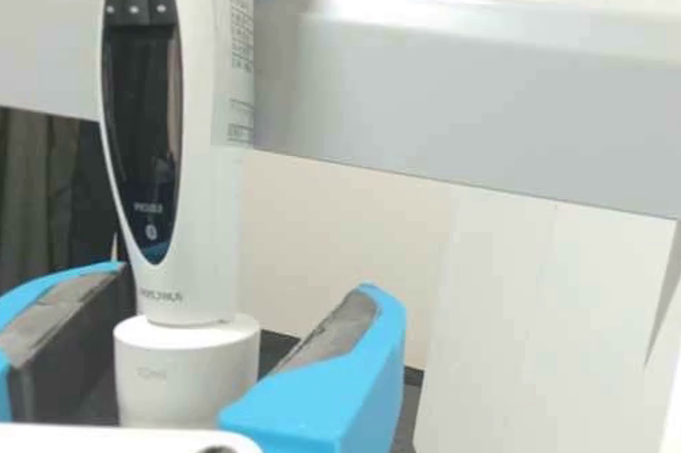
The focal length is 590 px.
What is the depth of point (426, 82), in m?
0.156
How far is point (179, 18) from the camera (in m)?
0.129
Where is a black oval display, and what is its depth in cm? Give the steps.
Pixel: (141, 56)
Edge pixels: (104, 96), (181, 94)
Size in pixels = √((181 − 104)² + (96 − 94)²) = 77 px
Actual size ≈ 1.8 cm
Depth = focal length × actual size / size in pixels = 590 × 1.8 / 77 = 13.8 cm
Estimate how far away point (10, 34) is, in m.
0.184
